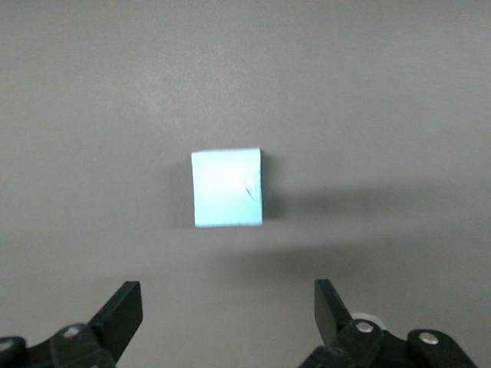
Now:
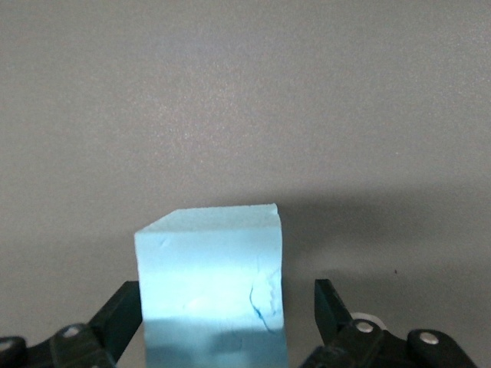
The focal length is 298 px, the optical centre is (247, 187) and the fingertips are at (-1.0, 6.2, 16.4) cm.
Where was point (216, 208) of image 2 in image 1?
[226, 149]
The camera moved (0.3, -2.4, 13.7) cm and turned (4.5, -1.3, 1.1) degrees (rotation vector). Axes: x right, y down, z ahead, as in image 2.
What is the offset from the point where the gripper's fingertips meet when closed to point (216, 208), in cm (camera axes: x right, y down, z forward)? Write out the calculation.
Match in image 1: (226, 149)
Lens distortion: small
Without the rotation = (226, 149) rotated by (-4.5, 1.3, -1.1) degrees = (232, 173)
Shift in y = 173 - 208 = -35 px
Pixels from centre = 173 - 187 = -14 px
Depth = (focal length * move down - pixels from centre * move ahead) / shift = (298 * (-2.4) - (-14) * 13.7) / (-35) = (-715.2 - (-191.8)) / (-35) = -523.4 / (-35) = 15.0 cm
Right of the camera = (x - centre x) * depth / focal length = (216 - 247) * 15.0 / 298 = -1.6 cm
Down from the camera = (y - centre y) * depth / focal length = (208 - 187) * 15.0 / 298 = 1.1 cm
Offset = (right, down, depth) - fingertips = (-1.6, 1.1, 15.0) - (-1.0, 6.2, 16.4) = (-0.6, -5.1, -1.4) cm
Would closing now pinch that exact spot? no
